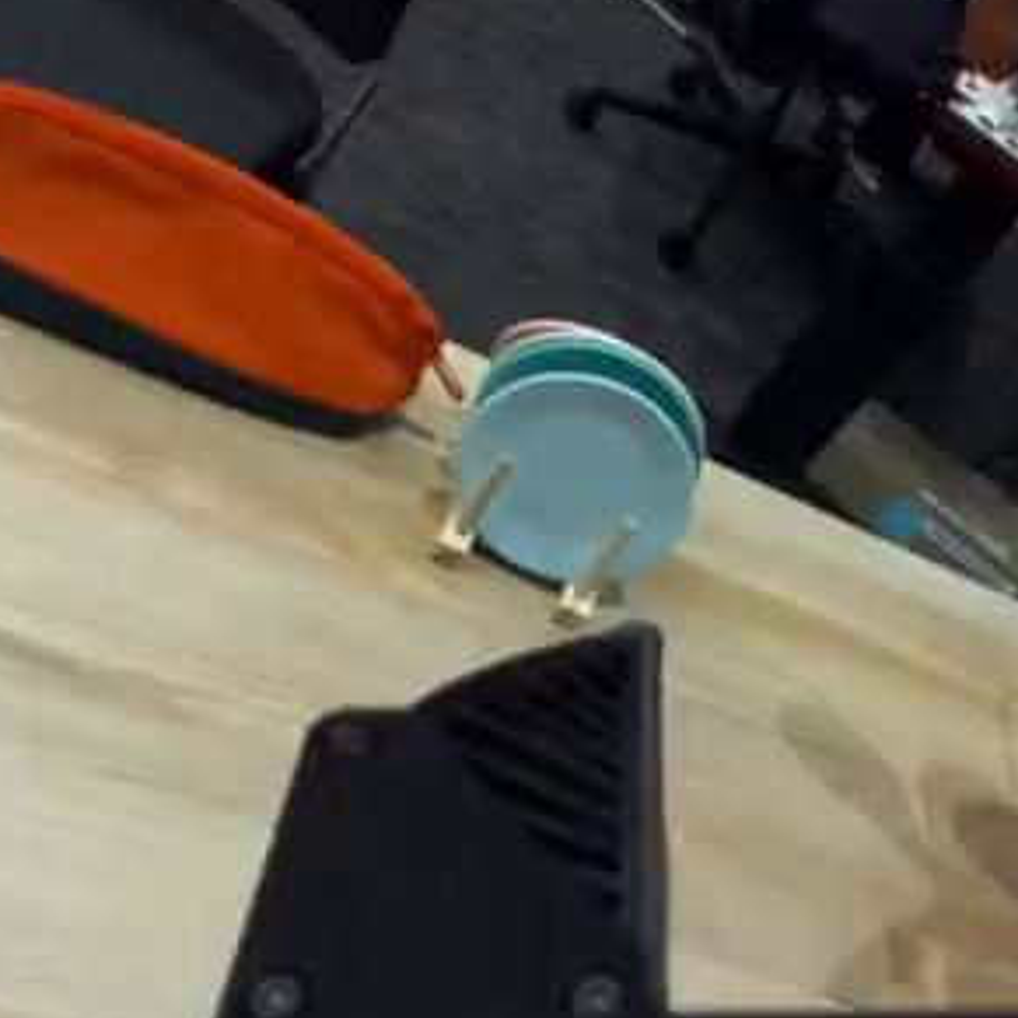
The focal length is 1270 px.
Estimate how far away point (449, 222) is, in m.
2.199
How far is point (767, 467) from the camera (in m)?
2.096
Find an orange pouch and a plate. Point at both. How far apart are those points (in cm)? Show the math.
Orange pouch: pixel (92, 229), depth ≈ 56.3 cm
Plate: pixel (596, 446), depth ≈ 59.4 cm
Gap across the image ≈ 24.0 cm
Depth gap = 59.4 - 56.3 = 3.1 cm
Distance = √(gap across the image² + depth gap²) = √(24.0² + 3.1²) = 24.2 cm
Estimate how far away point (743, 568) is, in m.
0.734
